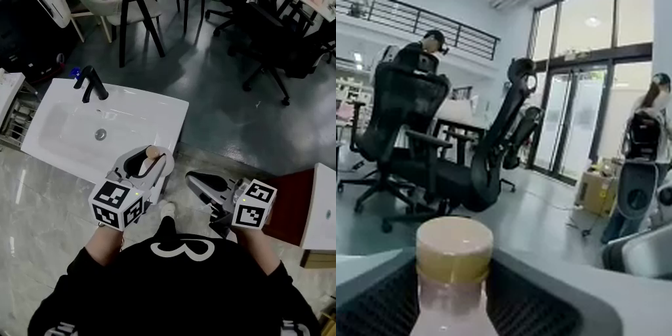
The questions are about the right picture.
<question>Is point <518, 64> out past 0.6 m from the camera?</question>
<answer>Yes</answer>
